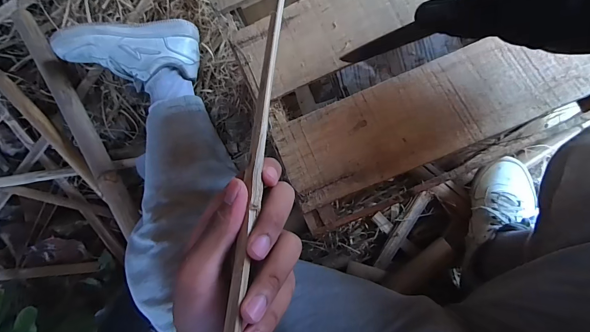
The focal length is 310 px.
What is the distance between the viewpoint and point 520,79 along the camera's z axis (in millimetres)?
299

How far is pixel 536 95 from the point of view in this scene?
0.294 metres

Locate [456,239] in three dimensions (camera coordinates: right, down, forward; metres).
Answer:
(0.314, 0.143, 0.605)

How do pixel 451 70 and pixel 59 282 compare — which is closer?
pixel 451 70

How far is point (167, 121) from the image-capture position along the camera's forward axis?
631 millimetres

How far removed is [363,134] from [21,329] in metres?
0.660

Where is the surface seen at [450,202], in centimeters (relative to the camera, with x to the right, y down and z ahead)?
(30.6, 7.2, 61.3)

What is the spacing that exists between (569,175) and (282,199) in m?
0.370

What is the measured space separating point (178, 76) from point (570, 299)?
0.712m

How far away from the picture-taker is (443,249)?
1.782 ft

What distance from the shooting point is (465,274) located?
525mm

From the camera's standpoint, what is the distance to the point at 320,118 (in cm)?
31.6

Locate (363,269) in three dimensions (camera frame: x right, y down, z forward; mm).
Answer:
(135, 202, 608)

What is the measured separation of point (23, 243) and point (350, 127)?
80.9 cm

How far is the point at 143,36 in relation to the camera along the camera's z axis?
65.2 cm

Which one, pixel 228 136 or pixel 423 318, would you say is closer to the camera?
pixel 423 318

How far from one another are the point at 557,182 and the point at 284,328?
1.318 ft

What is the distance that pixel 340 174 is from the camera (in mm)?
302

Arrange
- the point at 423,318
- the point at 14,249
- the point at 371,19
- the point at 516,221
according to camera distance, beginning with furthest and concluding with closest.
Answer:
1. the point at 14,249
2. the point at 516,221
3. the point at 423,318
4. the point at 371,19

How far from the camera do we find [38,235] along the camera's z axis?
0.709m

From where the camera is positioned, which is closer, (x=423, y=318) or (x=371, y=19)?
(x=371, y=19)

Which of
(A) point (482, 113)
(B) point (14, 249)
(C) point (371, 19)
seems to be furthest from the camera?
(B) point (14, 249)

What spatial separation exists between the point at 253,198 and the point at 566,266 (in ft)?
1.027
